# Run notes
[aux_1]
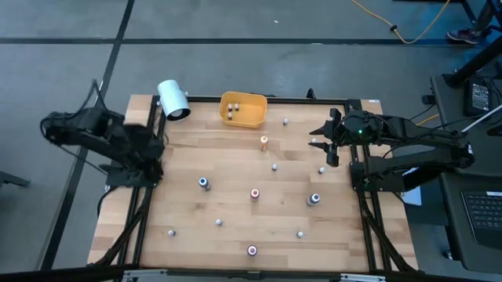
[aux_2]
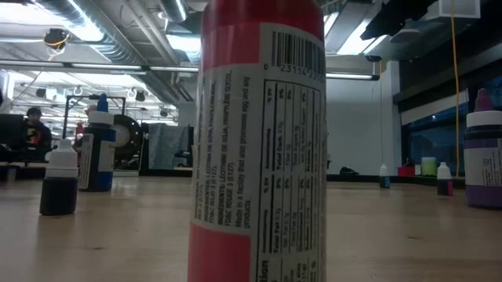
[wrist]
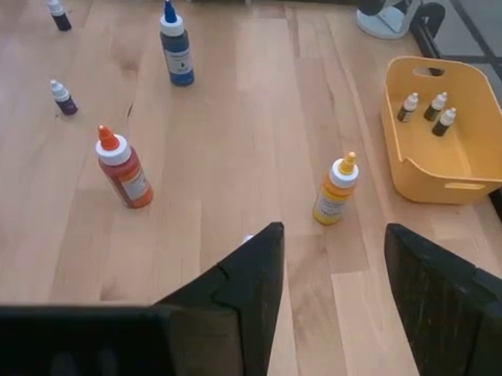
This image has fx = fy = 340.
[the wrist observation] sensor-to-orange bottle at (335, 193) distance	35 cm
